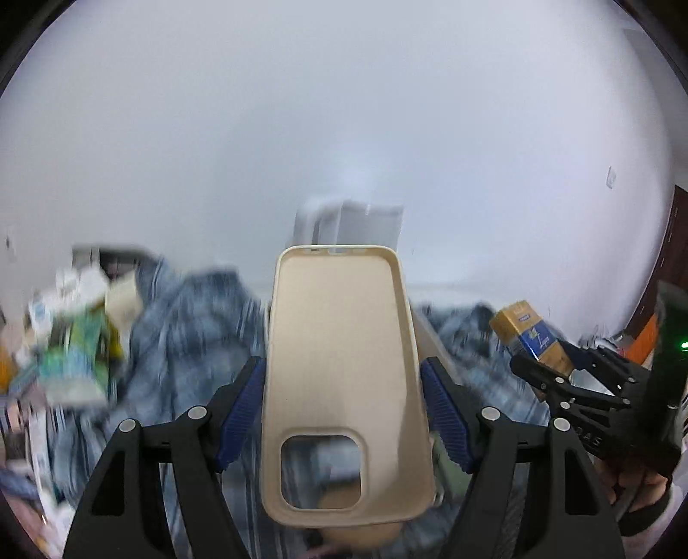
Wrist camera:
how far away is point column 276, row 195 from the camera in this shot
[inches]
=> ~17.5 in.
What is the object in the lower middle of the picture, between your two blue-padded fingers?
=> A beige phone case
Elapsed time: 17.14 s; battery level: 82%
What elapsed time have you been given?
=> 17.14 s
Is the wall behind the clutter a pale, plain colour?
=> Yes, the wall is plain and pale.
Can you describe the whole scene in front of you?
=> A beige case with a cutout near its bottom stands between two black gripper fingers with blue pads. Behind it are rumpled blue plaid fabric and a clutter of packets and other items on the left, against a plain pale wall. On the right, another black gripper is near a small tan and blue box, with part of a person's hand below it.
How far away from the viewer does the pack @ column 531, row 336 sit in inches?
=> ~6.8 in.
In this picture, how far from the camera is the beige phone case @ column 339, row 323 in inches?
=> ~5.0 in.
